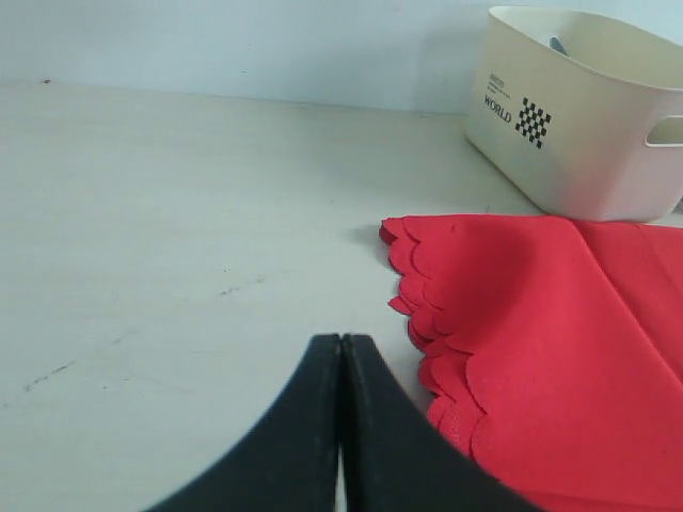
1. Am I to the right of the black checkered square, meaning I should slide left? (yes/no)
no
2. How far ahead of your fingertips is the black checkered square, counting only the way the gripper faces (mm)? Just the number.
408
